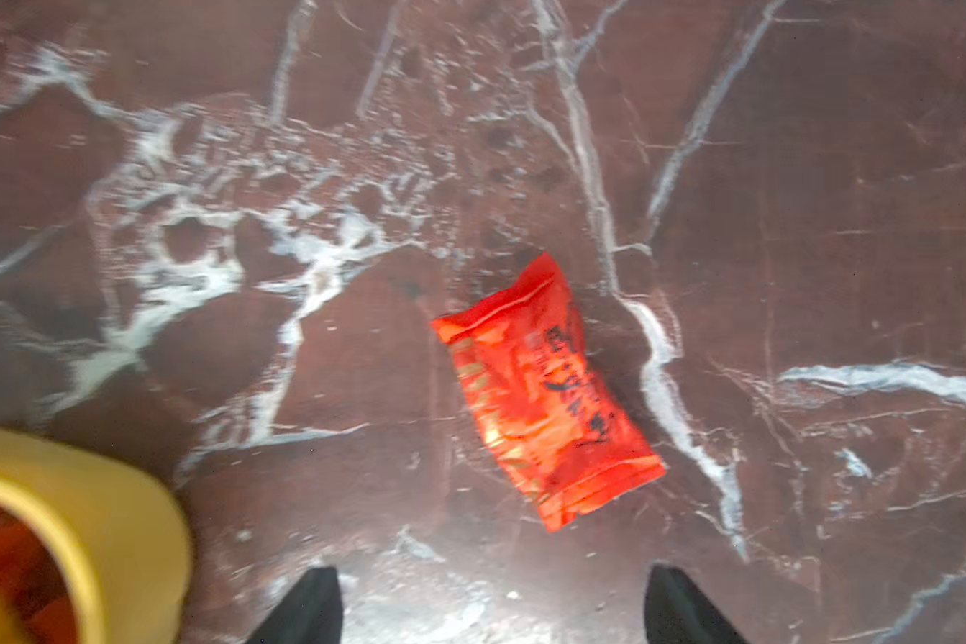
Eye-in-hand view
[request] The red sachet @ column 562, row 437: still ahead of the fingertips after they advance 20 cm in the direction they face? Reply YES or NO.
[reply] NO.
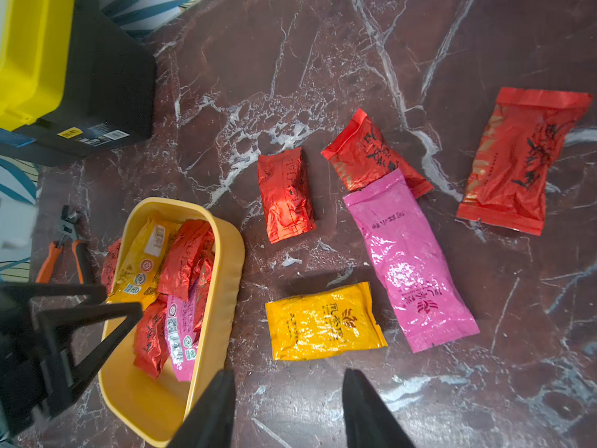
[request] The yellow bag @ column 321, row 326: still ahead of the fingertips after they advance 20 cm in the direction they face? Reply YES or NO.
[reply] NO.
